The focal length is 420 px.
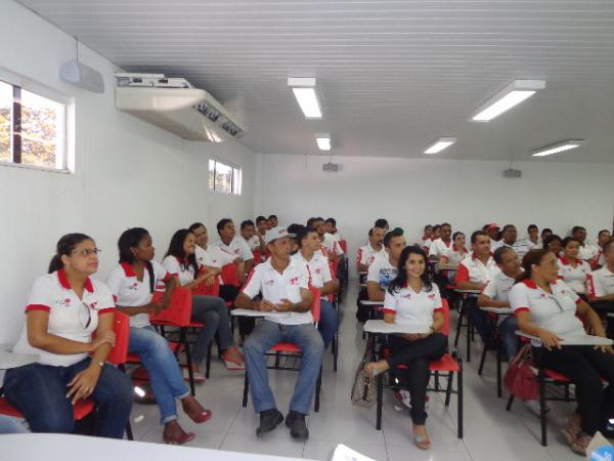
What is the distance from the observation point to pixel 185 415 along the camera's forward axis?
2.94 m

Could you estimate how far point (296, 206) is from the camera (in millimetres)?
9625

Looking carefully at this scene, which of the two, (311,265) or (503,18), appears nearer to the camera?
(503,18)

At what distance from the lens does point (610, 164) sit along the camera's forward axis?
30.5 ft

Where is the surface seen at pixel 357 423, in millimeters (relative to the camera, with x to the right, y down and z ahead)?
(354, 1350, 2922)

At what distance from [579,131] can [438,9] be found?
4.82 meters

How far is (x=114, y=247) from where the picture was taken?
144 inches

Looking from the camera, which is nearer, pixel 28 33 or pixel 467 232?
pixel 28 33

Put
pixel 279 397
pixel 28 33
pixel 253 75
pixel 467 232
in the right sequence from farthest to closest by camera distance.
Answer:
pixel 467 232 > pixel 253 75 > pixel 279 397 > pixel 28 33

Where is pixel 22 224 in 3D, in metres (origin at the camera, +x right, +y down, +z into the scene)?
(-1.78, -0.04, 2.60)

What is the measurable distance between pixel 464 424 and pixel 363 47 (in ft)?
9.42

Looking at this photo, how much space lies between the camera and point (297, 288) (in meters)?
3.32

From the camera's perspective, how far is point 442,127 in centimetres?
607

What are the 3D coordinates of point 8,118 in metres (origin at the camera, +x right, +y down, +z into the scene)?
(-1.88, -0.71, 2.64)

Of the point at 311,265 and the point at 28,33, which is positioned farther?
the point at 311,265

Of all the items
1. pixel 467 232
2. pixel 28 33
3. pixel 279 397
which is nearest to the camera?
pixel 28 33

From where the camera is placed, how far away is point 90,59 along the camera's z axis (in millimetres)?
3299

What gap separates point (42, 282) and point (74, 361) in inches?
17.8

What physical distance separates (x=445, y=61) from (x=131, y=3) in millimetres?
2379

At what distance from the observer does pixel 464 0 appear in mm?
2408

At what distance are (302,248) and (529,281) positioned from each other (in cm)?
197

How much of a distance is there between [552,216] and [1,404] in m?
10.2

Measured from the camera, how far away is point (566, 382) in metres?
2.70
